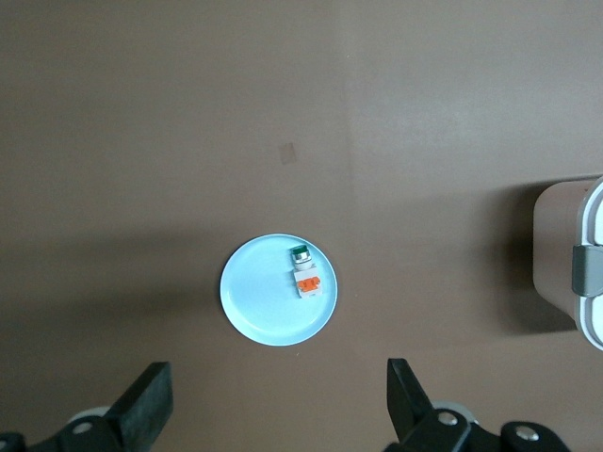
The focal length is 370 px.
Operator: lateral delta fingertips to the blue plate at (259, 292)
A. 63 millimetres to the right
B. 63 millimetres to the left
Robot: B
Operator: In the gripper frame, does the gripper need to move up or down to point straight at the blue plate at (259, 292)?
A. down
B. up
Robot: A
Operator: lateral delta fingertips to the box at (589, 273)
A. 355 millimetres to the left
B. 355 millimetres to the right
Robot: B
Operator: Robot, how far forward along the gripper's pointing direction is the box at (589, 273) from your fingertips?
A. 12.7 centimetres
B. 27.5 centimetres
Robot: B
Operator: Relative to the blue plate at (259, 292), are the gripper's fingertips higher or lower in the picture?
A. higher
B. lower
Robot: B
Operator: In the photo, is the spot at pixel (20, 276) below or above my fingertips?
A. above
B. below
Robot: A
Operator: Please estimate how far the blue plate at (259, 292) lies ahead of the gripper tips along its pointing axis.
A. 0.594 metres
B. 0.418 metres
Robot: B
